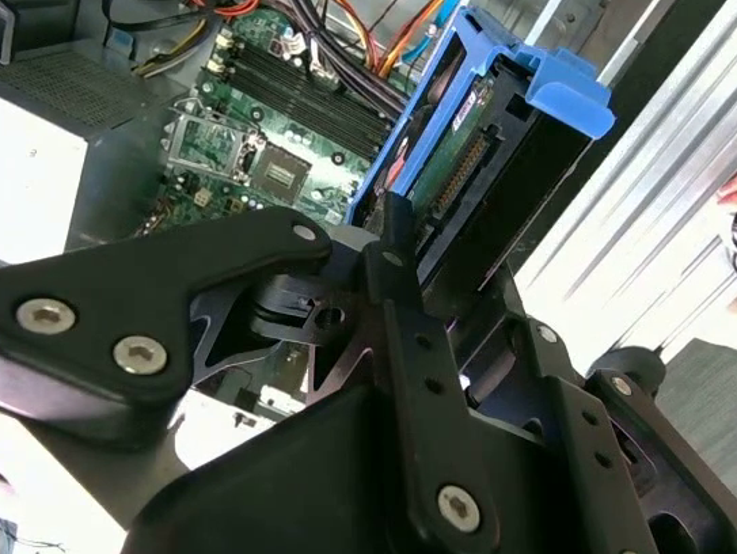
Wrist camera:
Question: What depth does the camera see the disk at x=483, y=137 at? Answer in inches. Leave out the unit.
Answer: 5.0

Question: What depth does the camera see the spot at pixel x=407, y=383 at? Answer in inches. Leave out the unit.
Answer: 3.1

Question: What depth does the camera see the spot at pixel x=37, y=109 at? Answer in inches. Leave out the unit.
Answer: 12.7

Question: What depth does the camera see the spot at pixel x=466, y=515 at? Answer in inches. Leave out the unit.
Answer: 2.5

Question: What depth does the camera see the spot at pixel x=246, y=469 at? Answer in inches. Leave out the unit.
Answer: 2.5

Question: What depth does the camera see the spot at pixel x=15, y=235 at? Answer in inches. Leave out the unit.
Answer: 14.3

